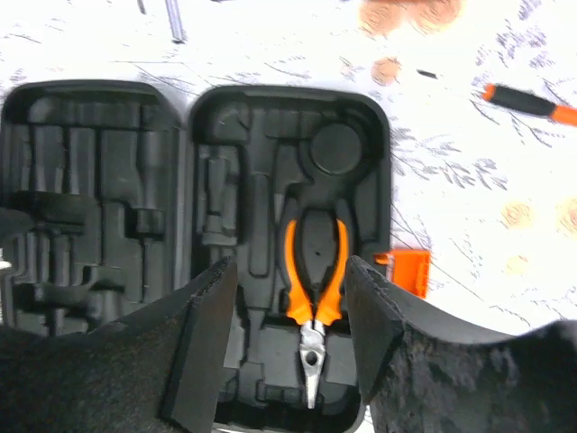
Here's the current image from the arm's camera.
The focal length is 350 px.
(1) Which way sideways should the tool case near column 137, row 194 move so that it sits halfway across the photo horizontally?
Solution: right
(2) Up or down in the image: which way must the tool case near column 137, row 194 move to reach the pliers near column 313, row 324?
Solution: down
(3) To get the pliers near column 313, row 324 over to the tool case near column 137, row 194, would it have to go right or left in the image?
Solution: left
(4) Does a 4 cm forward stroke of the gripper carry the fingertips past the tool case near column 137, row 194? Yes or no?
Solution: No
